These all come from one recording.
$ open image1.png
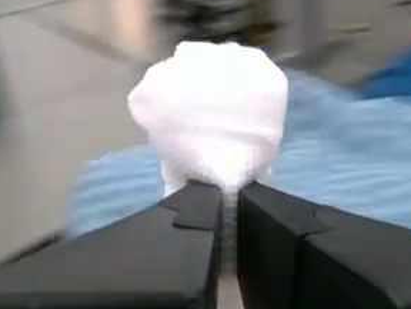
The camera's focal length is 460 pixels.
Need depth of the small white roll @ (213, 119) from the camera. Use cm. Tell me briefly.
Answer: Close to 11 cm.
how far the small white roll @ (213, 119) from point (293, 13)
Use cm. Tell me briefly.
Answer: 327 cm
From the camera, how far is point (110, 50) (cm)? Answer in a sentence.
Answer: Its depth is about 308 cm.
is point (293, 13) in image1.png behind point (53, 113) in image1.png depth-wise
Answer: Yes.
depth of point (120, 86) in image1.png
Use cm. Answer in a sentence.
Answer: Its depth is about 258 cm.
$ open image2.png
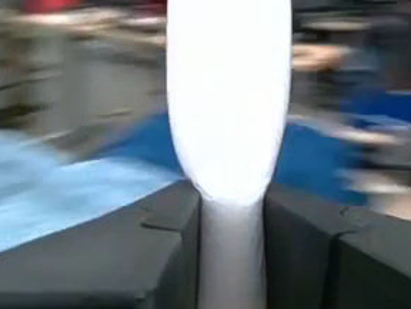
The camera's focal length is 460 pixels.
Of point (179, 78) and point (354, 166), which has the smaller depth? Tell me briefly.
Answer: Looks like point (179, 78).
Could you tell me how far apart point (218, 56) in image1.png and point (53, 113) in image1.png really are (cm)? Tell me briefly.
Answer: Just about 241 cm.
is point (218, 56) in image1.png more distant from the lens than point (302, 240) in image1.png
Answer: Yes.
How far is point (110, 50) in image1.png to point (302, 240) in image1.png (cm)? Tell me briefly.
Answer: Somewhere around 317 cm.
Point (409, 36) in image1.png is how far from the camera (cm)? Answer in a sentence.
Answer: It's about 261 cm away.
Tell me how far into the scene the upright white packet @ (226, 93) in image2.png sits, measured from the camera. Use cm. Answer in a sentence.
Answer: I'd estimate 11 cm.
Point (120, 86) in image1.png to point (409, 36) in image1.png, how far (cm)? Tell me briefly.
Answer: About 166 cm apart.
